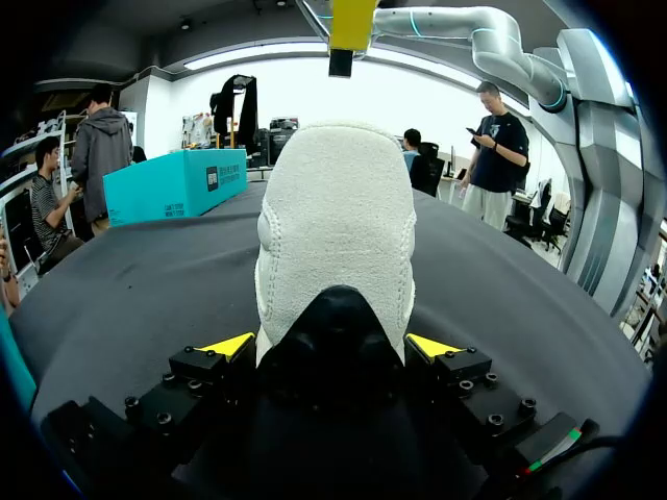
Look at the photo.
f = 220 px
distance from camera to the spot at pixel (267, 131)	7.5 ft
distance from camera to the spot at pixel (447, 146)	9.4 ft
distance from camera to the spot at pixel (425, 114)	8.7 ft
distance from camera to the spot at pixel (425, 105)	8.5 ft
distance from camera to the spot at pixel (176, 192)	1.1 ft
